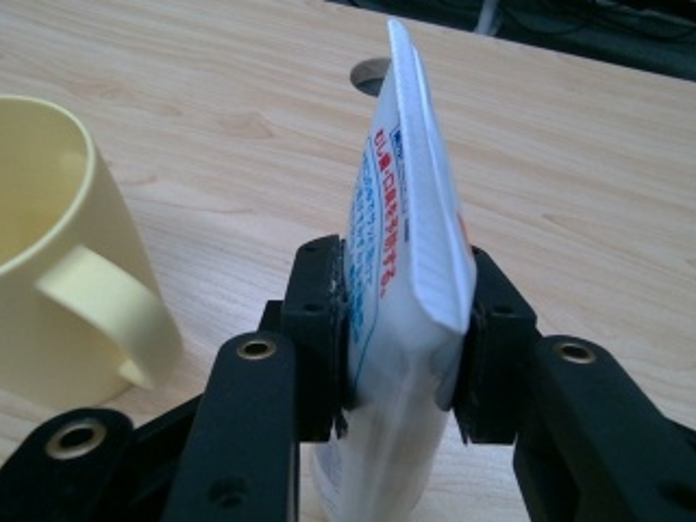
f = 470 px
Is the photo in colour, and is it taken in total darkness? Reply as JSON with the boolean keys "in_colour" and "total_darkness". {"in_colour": true, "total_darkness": false}
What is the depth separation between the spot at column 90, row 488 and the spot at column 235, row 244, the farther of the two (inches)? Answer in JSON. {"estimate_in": 7.9}
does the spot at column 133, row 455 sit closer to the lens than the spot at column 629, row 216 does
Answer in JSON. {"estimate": true}
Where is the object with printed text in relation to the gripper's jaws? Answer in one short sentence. It is held between the two black jaws.
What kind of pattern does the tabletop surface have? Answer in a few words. Light wood grain
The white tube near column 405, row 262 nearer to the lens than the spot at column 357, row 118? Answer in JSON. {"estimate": true}
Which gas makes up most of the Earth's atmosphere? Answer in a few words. Nitrogen
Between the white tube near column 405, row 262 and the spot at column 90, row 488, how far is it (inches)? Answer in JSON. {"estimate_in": 1.9}
